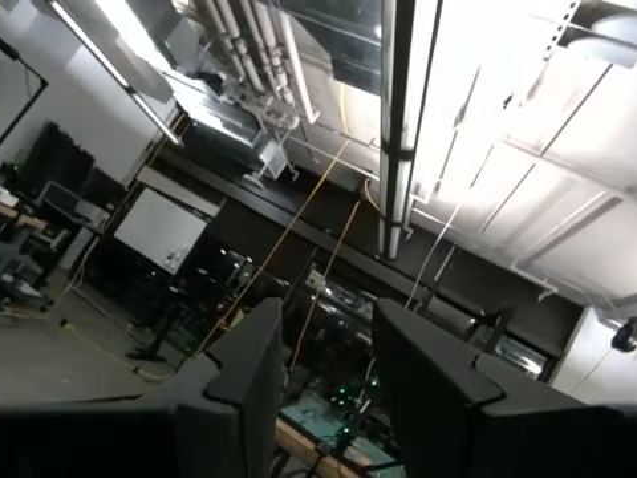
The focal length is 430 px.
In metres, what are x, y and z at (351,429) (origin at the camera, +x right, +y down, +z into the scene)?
(0.172, 1.030, 2.325)

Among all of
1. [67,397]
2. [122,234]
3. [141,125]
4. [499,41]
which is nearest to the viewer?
[499,41]

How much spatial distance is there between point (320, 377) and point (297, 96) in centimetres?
298.6

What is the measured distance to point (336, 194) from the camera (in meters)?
5.59

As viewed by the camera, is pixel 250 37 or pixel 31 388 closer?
pixel 31 388

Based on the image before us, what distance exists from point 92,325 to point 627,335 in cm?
543.1

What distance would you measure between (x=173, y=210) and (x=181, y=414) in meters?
5.89

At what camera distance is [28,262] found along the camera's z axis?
4282 millimetres

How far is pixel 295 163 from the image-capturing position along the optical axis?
5669 mm

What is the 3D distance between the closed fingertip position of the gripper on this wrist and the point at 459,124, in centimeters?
347.7

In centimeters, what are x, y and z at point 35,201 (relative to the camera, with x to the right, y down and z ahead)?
(-241.6, -32.4, 348.2)

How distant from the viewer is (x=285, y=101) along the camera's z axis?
13.889 ft

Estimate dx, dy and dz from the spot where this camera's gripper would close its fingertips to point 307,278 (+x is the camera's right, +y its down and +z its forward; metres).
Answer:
(-0.151, 0.461, 5.187)

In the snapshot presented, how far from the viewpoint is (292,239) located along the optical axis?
544.6cm

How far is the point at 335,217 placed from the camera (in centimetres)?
551.3

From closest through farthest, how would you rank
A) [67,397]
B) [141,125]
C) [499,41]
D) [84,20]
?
1. [499,41]
2. [67,397]
3. [84,20]
4. [141,125]

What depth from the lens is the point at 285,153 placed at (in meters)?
5.50

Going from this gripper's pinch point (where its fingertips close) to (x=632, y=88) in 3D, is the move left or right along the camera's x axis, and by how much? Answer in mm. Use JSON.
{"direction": "right", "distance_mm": 1645}

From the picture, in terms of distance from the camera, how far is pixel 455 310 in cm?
528.2

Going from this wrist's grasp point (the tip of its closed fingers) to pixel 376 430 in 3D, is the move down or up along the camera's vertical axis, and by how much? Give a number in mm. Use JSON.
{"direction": "down", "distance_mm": 1099}

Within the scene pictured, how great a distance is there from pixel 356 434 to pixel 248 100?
11.242 ft

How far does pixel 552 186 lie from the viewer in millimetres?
3497

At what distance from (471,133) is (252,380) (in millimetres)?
3583

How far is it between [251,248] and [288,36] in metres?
2.79

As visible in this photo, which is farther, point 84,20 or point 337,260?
point 337,260

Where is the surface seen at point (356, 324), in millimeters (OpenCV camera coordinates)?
(441, 1023, 5178)

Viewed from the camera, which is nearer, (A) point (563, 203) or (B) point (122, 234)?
(A) point (563, 203)
